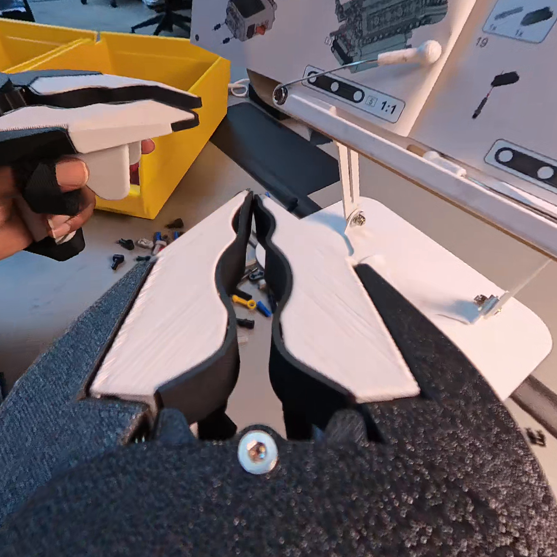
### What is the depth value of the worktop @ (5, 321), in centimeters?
about 28 cm

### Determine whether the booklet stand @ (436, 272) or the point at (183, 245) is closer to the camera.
the point at (183, 245)

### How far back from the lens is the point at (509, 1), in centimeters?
about 13 cm

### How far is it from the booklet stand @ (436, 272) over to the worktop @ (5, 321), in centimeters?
about 38 cm

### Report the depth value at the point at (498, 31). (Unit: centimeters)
about 14 cm

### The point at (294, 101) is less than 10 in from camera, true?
yes

